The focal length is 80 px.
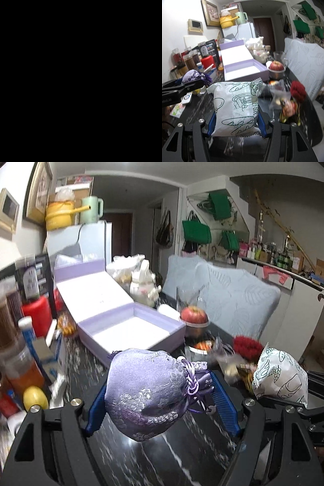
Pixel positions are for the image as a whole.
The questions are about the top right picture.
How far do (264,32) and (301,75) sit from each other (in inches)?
148.10

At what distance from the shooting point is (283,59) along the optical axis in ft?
1.333

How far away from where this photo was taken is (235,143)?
0.157m

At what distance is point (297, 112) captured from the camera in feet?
0.522

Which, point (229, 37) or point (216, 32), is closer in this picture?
point (229, 37)

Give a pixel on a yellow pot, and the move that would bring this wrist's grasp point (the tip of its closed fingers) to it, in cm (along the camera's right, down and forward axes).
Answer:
(226,22), offset (-22.8, -96.6, 80.2)

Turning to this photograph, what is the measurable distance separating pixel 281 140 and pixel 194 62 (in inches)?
21.45

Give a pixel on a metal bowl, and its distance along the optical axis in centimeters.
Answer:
(276, 75), 35.2 centimeters

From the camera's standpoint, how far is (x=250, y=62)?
551mm

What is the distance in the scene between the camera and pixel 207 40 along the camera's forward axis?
29.17 inches

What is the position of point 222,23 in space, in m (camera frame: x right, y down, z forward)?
(-0.307, -0.932, 0.940)

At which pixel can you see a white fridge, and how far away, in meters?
(238, 31), 1.036 meters

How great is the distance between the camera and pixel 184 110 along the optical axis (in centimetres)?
27.7

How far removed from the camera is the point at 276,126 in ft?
0.208

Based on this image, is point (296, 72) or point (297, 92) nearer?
point (297, 92)

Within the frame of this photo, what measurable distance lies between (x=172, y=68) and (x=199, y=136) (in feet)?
1.718

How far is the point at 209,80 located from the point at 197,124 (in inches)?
5.13

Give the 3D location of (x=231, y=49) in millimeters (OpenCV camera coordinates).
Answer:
(-100, -273, 625)

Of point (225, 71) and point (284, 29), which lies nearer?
point (225, 71)

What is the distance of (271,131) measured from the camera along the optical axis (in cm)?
6.0
